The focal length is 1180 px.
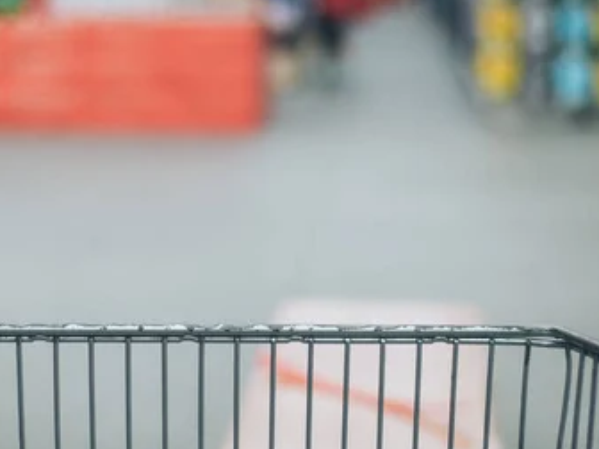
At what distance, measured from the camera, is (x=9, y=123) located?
924 centimetres

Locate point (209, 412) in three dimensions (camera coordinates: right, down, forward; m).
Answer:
(-0.29, 0.59, 3.73)

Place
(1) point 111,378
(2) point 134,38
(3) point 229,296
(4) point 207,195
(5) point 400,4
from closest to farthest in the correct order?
(1) point 111,378
(3) point 229,296
(4) point 207,195
(2) point 134,38
(5) point 400,4

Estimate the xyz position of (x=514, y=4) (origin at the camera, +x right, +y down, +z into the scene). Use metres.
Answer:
(1.80, -1.85, 9.90)

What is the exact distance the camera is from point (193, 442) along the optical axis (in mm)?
3455

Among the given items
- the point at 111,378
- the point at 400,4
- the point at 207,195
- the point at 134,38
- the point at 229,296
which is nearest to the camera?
the point at 111,378

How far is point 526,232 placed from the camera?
246 inches

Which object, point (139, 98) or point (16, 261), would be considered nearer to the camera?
point (16, 261)

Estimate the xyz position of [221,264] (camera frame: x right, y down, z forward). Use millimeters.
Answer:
(-364, 188, 5515)

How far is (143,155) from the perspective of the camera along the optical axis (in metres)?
8.23

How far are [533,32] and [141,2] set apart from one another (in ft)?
11.8

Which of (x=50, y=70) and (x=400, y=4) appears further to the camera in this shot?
(x=400, y=4)

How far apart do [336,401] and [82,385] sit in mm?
1616

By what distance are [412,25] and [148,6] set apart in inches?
449

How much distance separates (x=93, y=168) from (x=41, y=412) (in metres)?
4.24

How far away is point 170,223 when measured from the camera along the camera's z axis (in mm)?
6331

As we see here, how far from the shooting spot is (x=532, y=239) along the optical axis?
6.10 m

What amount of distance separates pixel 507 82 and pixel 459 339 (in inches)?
335

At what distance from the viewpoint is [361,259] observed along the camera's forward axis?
5.72 metres

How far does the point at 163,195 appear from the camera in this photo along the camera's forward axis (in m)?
7.02

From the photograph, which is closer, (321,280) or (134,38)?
(321,280)

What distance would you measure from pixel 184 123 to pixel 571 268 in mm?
4445

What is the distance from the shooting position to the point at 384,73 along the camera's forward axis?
13613 millimetres
